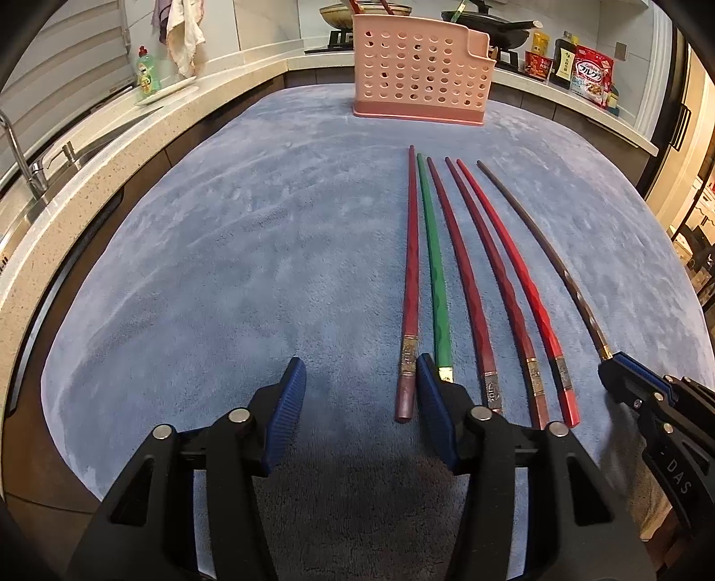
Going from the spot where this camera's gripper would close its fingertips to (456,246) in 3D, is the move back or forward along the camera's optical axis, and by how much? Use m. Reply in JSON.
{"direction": "forward", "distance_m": 0.033}

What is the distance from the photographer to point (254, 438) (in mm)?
68

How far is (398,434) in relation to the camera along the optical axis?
104 mm

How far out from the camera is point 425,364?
0.358 feet

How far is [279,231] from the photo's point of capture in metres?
0.174

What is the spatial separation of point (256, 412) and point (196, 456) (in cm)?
2.6

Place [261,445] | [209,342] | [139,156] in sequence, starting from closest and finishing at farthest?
[261,445], [209,342], [139,156]

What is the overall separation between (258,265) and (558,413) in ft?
0.619

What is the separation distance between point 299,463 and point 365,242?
0.126 metres

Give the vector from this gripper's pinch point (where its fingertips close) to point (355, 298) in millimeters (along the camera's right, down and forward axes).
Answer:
(-1, -31, 13)

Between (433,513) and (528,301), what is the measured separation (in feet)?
0.413

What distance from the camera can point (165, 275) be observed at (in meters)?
0.155

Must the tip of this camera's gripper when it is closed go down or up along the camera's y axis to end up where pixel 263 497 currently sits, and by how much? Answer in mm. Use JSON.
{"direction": "down", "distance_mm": 52}

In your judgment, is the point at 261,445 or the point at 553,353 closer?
the point at 261,445

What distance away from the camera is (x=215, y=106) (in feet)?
1.161

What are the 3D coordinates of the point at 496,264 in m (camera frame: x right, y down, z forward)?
(0.085, -0.016, 0.154)

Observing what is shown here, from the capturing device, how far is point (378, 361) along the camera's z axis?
0.124 m

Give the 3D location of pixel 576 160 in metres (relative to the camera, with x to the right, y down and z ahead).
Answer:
(0.327, -0.194, 0.280)

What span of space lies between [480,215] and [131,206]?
38.5 centimetres

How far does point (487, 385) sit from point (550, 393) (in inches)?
1.57

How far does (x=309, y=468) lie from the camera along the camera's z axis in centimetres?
9.5

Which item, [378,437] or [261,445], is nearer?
[261,445]

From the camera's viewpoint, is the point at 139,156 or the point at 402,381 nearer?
the point at 402,381

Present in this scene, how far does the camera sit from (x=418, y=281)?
0.148 meters

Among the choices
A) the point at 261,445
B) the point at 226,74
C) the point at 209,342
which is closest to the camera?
the point at 261,445

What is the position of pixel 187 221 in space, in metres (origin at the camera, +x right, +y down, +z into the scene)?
(-0.138, -0.055, 0.187)

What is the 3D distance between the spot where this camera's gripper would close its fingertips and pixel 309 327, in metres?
0.029
